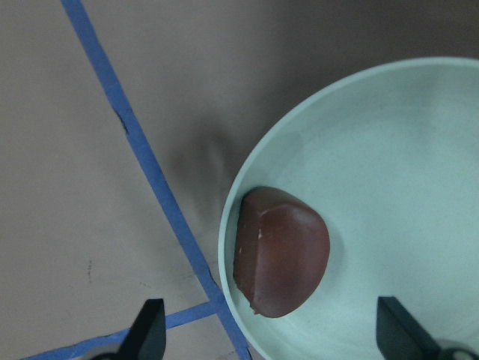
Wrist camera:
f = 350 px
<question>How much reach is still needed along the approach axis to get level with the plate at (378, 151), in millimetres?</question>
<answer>About 31 mm</answer>
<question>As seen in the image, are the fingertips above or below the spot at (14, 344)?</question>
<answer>Above</answer>
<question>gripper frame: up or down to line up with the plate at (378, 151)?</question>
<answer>Up</answer>
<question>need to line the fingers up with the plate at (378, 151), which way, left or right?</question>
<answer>Right</answer>
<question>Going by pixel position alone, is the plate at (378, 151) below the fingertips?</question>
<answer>No</answer>
